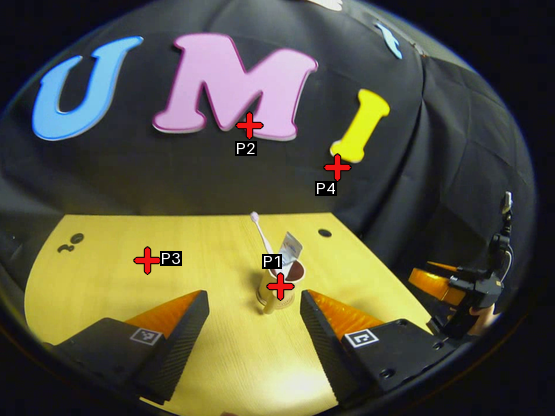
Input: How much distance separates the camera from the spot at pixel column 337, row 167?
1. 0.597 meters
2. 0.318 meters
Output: 1. 0.597 meters
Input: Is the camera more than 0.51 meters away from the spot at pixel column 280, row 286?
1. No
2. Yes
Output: 1. No
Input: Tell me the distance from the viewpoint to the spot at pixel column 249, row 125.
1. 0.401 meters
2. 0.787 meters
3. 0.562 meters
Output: 1. 0.401 meters
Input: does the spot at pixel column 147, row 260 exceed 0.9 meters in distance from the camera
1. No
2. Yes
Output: 1. No
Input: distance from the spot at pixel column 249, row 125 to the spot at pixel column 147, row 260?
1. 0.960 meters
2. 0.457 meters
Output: 2. 0.457 meters
